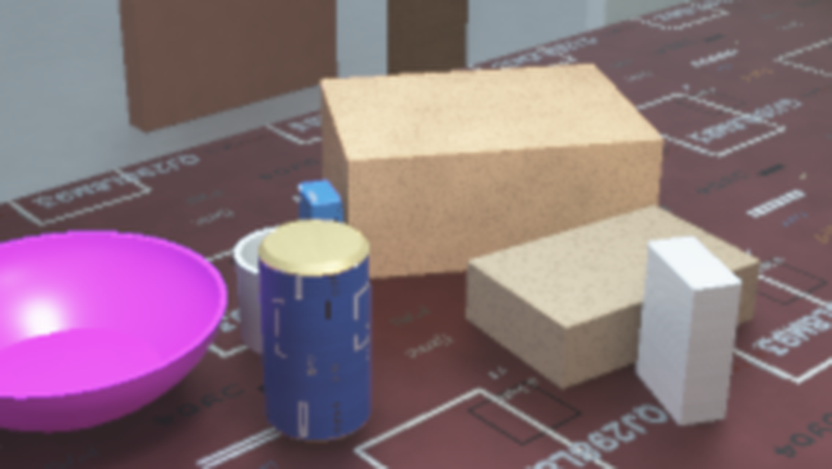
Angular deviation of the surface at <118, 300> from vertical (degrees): 48
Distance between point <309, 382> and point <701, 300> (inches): 9.3
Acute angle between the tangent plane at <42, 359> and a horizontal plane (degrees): 0
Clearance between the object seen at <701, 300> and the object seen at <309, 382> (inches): 7.1
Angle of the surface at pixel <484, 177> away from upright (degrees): 0
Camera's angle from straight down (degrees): 64
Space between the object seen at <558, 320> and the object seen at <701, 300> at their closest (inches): 0.4
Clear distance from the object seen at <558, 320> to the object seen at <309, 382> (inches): 4.5
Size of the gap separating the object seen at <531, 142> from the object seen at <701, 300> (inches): 6.2
